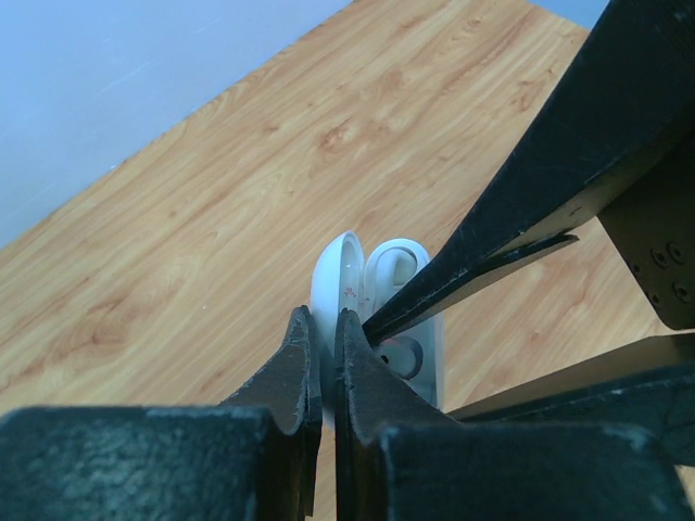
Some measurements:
- How far back from the lens is the spot at pixel (401,167)? Use mm. Return JSON.
- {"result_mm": 510}
- hey which is further back, the spot at pixel (529,354) or the spot at pixel (550,104)
Return JSON.
- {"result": "spot at pixel (529,354)"}
- Does the camera see the spot at pixel (112,237) at a greater distance than the spot at pixel (489,121)? Return JSON.
- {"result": false}
- How far is the spot at pixel (265,341) from me, looking through this camera? Use mm. Return JSON.
- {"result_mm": 416}
